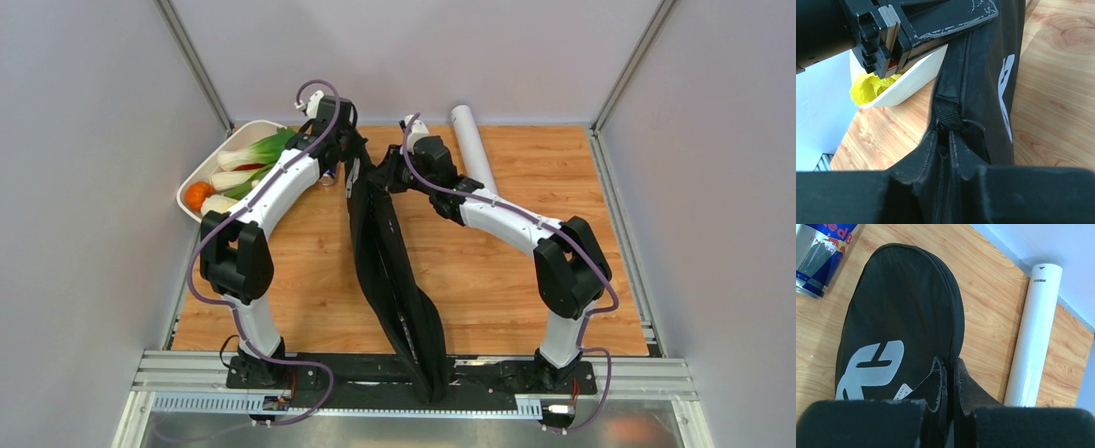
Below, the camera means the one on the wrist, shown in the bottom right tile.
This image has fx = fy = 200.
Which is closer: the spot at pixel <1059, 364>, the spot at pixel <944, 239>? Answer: the spot at pixel <944, 239>
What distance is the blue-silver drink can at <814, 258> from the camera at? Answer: 21.9 cm
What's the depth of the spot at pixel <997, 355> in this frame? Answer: 44.3 cm
